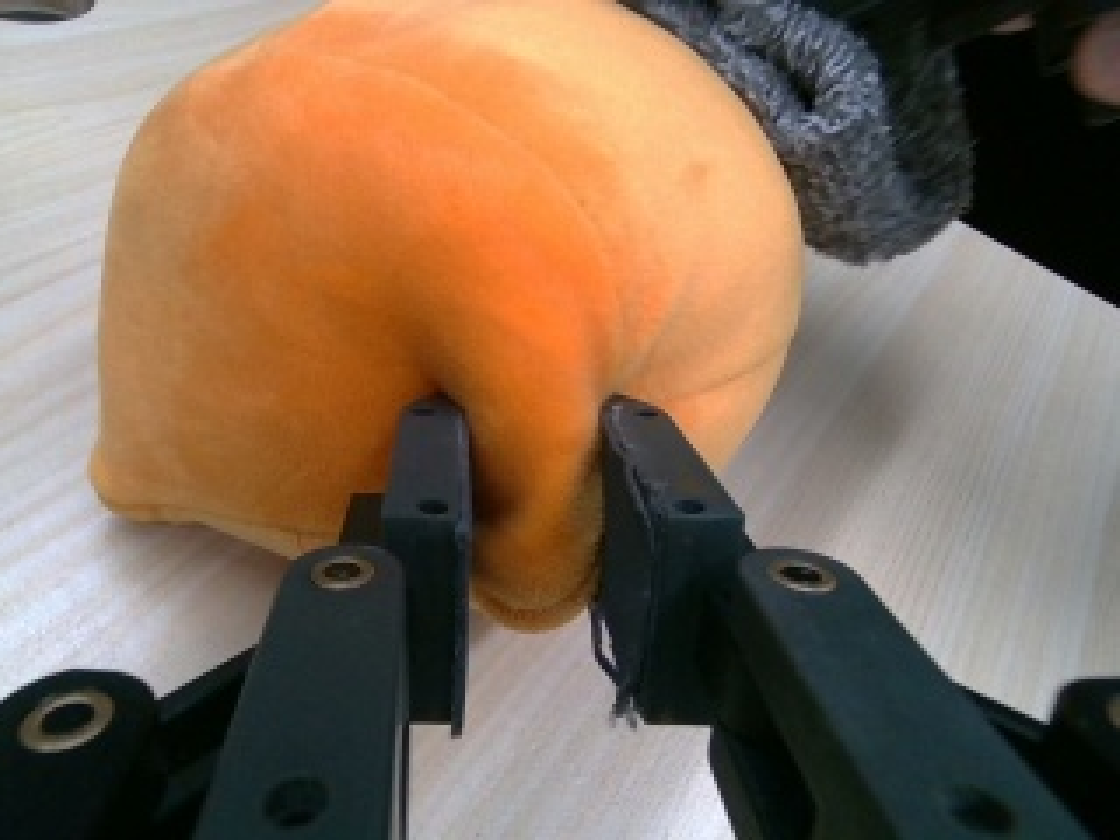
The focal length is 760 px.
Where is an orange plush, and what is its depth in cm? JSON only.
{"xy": [453, 197], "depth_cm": 8.6}
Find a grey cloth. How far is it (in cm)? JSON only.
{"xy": [862, 117], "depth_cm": 15.7}
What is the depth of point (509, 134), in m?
0.087
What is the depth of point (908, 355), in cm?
26.8
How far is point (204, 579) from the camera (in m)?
0.155
